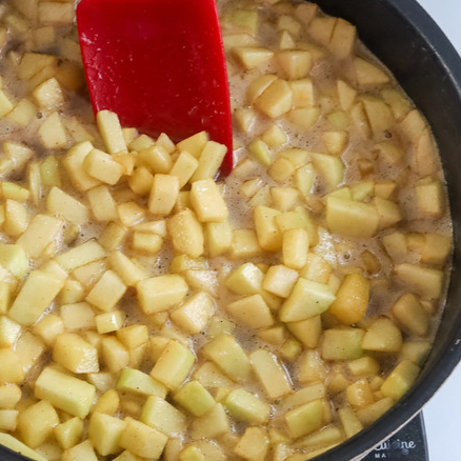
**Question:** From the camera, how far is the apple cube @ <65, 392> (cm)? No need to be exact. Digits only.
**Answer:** 51

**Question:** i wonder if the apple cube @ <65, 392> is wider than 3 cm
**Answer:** no

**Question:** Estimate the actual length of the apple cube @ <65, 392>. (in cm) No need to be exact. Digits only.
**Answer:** 2

